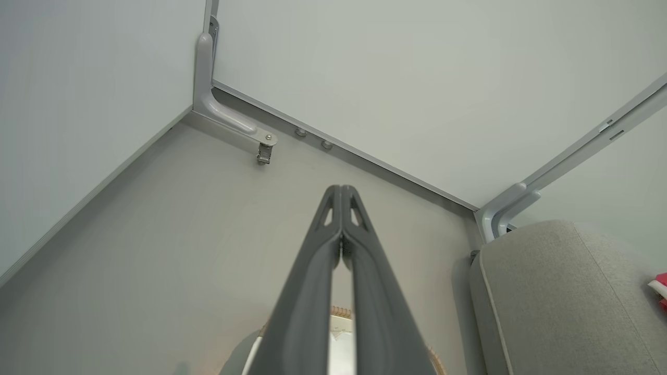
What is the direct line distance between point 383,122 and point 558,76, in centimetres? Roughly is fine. Just about 40 centimetres.
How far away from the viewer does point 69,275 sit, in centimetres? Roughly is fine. I'd say 37 centimetres.
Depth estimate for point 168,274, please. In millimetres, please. The depth is 437 millimetres.
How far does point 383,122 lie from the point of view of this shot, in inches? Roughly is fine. 28 inches.
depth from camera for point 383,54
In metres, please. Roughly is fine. Somewhere near 0.58 metres.
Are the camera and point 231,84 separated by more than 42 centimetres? yes
